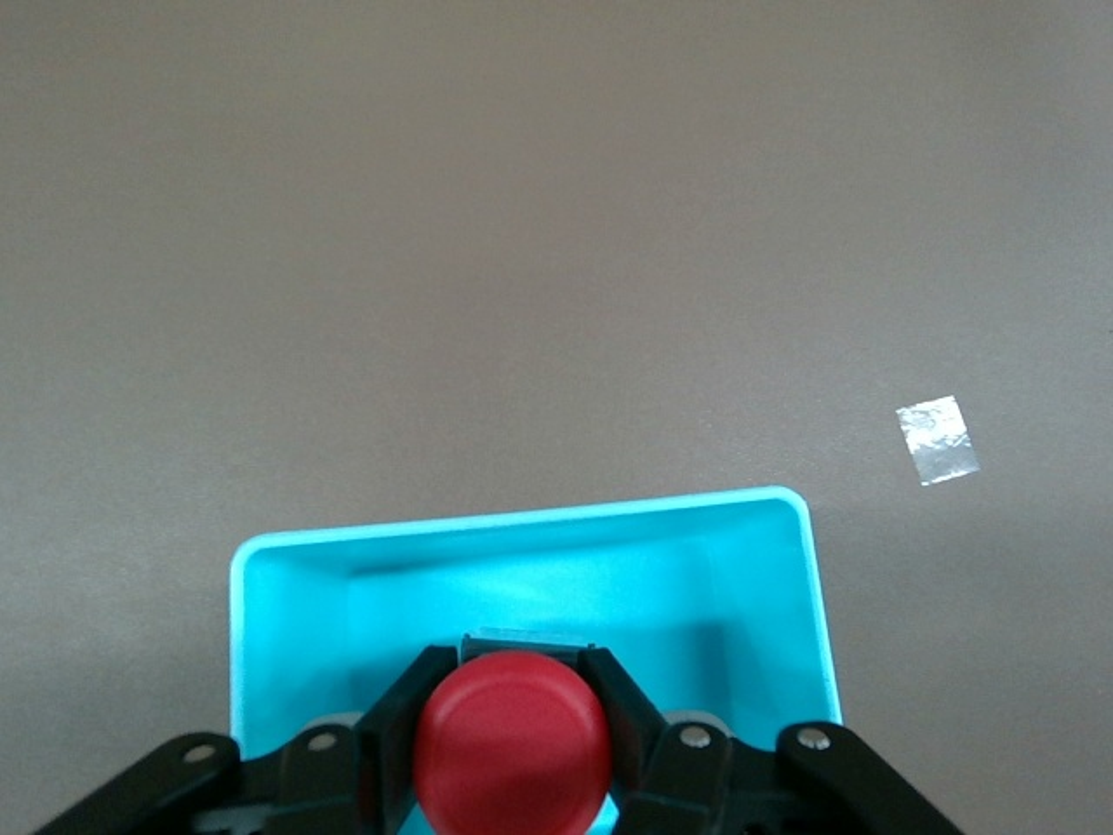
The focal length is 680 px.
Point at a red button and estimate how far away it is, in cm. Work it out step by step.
Position in the image: (513, 747)
Endpoints: (416, 742), (609, 742)
Apparent span = 609 - 416 = 193 px
Actual span ~ 3.6 cm
Depth = focal length * actual span / apparent span = 680 * 3.6 / 193 = 12.7 cm
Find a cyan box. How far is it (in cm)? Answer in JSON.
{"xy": [524, 531], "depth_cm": 18.6}
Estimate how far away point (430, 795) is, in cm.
12.1
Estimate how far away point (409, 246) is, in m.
0.250
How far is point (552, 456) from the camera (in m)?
0.237
